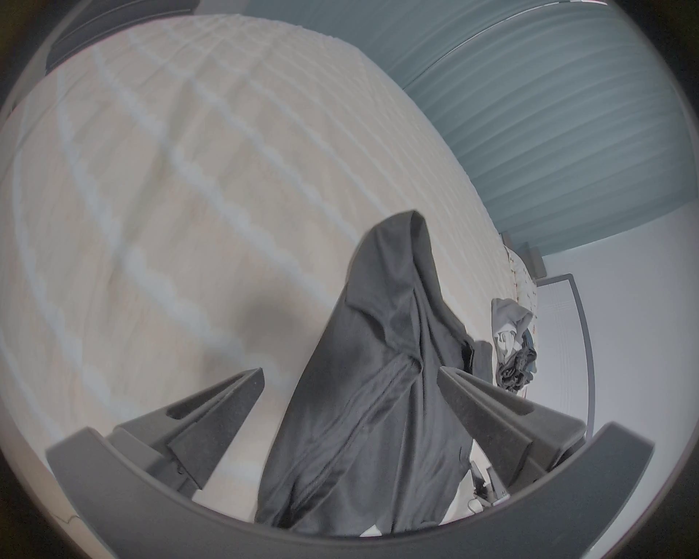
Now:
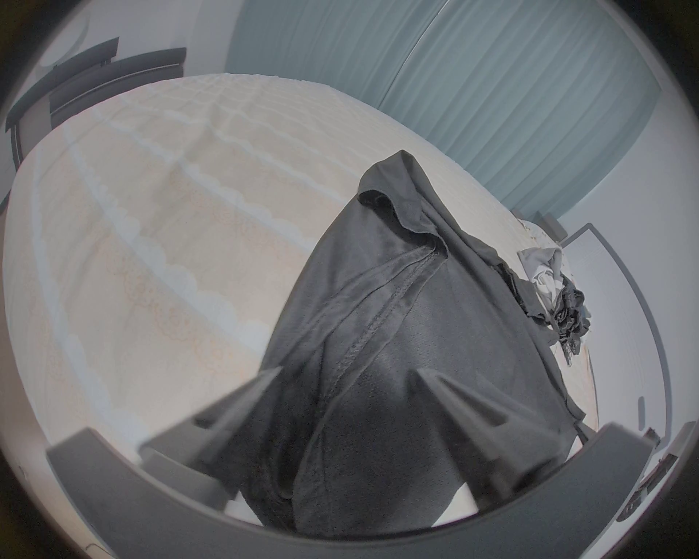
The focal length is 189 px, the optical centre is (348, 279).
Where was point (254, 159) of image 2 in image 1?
[221, 226]
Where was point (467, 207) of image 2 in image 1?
[461, 254]
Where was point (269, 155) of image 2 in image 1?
[243, 214]
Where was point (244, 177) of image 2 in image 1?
[206, 274]
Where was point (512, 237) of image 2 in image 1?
[493, 278]
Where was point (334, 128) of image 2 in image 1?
[346, 134]
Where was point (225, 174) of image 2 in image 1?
[181, 270]
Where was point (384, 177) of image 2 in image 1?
[385, 260]
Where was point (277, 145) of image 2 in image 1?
[258, 183]
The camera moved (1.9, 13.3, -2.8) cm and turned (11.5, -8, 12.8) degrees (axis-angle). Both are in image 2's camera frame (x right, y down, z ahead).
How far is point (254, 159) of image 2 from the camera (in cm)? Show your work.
In image 1: (221, 226)
Lens distortion: too large to triangulate
Depth by eye: about 16.6 cm
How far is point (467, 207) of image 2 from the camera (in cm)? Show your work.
In image 1: (461, 254)
Lens distortion: too large to triangulate
Depth by eye: about 40.4 cm
